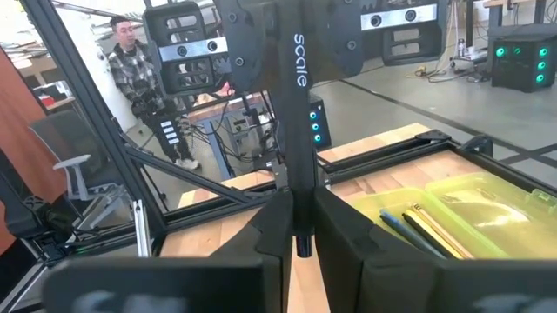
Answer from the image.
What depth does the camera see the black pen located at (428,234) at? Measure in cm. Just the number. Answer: 46.4
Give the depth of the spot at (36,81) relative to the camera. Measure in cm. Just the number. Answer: 264.2
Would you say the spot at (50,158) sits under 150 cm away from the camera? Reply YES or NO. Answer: NO
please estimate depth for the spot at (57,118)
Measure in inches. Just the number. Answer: 91.0
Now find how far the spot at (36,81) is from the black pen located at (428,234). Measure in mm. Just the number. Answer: 3427
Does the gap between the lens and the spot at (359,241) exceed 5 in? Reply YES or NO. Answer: NO
